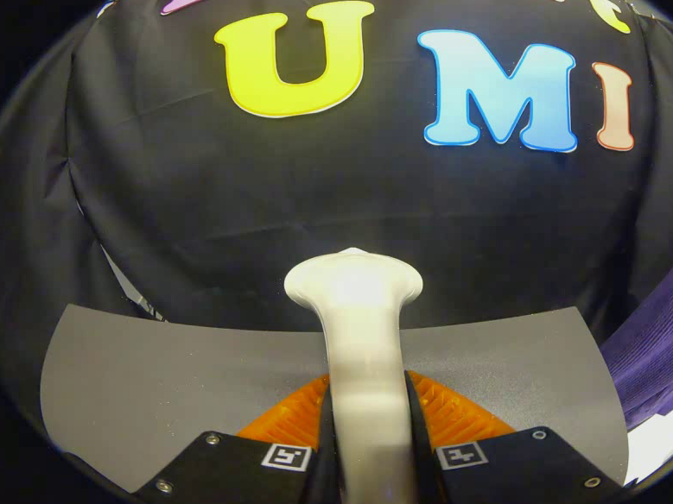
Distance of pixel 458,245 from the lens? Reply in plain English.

From where the picture was taken, pixel 458,245 is about 66 cm away.

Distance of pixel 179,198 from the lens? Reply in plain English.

From where the picture was taken, pixel 179,198 is about 56 cm away.

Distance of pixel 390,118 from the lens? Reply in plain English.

From where the picture was taken, pixel 390,118 is about 50 cm away.

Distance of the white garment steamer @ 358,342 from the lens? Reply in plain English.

From where the picture was taken, the white garment steamer @ 358,342 is about 13 cm away.

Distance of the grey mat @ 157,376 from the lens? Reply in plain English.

From where the picture was taken, the grey mat @ 157,376 is about 17 cm away.

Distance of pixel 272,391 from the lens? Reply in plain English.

From where the picture was taken, pixel 272,391 is about 16 cm away.

